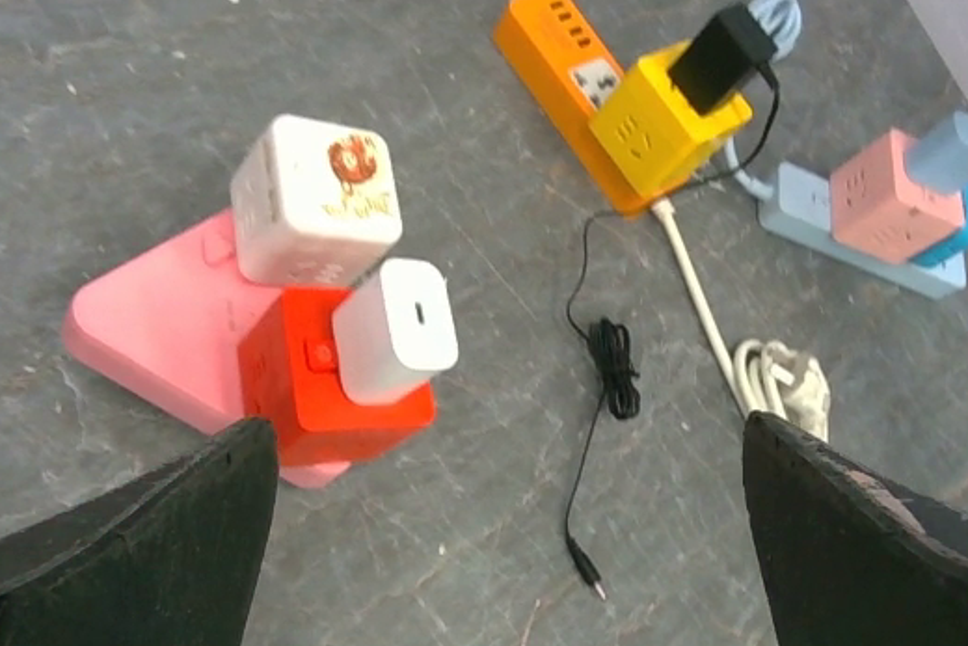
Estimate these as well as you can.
With the gripper as reference, the yellow cube sits to the right.
The Euclidean distance from the gripper fingertips to the white charger at (397, 349) is 137 millimeters.
The side of the gripper that the orange power strip is on is the right.
